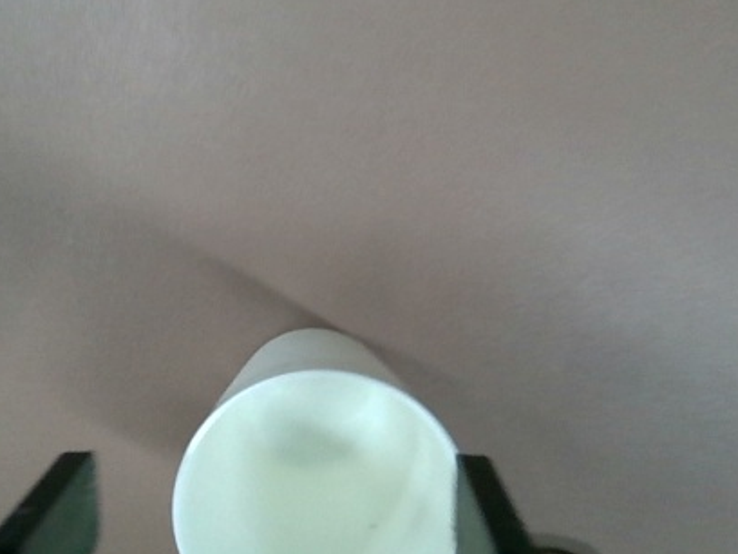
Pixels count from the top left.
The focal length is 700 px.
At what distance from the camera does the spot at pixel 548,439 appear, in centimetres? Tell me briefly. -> The camera is separated from the spot at pixel 548,439 by 27.8 centimetres.
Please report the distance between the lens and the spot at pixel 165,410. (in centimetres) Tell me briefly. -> Seen from the camera, the spot at pixel 165,410 lies at a depth of 26.1 centimetres.
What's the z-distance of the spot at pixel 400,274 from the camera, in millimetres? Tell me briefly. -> The range from the camera to the spot at pixel 400,274 is 260 millimetres.
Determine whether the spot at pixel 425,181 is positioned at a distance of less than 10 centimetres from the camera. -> Nope.
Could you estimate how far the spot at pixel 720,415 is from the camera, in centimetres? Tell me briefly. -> The range from the camera to the spot at pixel 720,415 is 28.4 centimetres.
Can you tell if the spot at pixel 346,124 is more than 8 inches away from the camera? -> Yep.
